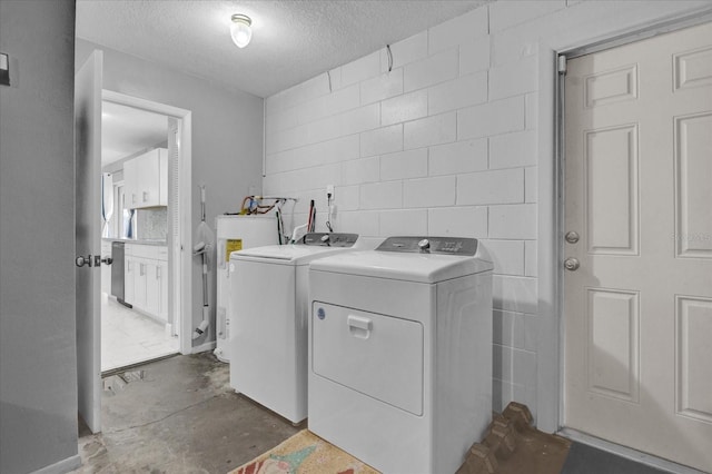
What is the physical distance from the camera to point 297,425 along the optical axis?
1846mm

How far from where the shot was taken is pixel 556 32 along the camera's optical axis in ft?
5.69

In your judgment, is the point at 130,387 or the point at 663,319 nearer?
the point at 663,319

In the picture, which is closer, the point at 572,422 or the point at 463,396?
the point at 463,396

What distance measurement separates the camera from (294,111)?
10.1 feet

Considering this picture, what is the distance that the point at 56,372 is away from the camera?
1.43 m

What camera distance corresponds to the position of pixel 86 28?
2.19m

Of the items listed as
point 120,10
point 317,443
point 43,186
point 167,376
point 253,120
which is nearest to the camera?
point 43,186

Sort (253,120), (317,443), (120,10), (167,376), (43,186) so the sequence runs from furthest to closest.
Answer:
(253,120) > (167,376) > (120,10) > (317,443) > (43,186)

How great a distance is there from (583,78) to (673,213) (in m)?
0.78

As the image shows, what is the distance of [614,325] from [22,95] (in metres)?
2.76

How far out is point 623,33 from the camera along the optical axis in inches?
62.1

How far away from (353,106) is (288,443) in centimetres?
225

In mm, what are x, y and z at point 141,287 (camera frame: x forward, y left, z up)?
(4113, 2570, -607)

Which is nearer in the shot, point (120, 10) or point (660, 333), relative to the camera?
point (660, 333)

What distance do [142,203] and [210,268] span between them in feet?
7.51

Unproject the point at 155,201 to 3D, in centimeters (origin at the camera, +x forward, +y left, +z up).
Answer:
(430, 252, 44)

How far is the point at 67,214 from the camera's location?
147 centimetres

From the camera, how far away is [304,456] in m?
1.58

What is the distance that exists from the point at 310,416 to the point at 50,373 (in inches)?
44.9

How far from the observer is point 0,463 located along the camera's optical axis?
130cm

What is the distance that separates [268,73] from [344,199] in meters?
1.26

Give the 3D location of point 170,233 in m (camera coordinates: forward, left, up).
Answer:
(3.34, 1.80, 0.04)
